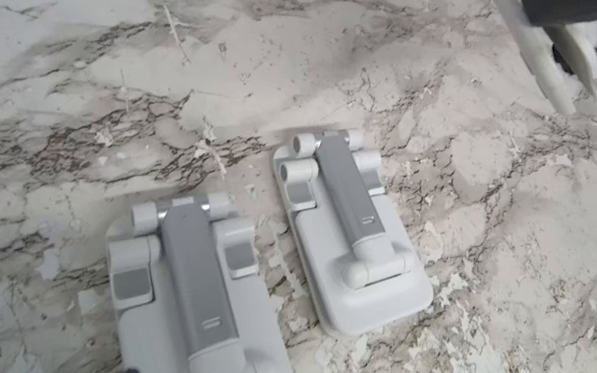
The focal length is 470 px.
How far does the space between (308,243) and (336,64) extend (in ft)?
0.467

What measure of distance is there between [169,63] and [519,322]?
0.893 feet

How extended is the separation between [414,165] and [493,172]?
0.243 feet

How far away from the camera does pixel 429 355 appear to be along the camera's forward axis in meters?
0.277

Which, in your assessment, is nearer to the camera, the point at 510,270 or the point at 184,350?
the point at 184,350

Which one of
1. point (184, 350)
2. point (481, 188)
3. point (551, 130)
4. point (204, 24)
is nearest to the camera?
point (184, 350)

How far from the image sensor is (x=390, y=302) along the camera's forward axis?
10.00 inches

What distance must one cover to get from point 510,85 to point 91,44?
0.343 metres

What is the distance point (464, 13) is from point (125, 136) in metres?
0.338

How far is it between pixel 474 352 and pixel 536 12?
8.46 inches

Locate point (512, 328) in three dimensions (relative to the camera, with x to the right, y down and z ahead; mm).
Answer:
(140, 85, 303)

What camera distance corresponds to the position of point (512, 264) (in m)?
0.326

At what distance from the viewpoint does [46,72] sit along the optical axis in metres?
0.269

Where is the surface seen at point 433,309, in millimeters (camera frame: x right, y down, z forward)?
(84, 69, 291)

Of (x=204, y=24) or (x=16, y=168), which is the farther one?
(x=204, y=24)

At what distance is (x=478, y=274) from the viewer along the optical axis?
31.2cm

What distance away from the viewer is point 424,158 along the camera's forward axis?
33.9 centimetres

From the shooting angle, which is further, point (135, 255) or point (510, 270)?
point (510, 270)

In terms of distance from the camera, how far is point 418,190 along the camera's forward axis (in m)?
0.325

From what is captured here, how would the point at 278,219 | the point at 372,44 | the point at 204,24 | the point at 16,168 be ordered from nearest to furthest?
the point at 16,168 < the point at 278,219 < the point at 204,24 < the point at 372,44

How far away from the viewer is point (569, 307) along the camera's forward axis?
32.8cm

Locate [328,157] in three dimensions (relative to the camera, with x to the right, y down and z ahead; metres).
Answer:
(0.019, -0.016, 0.281)

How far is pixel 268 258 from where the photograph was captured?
0.887 ft
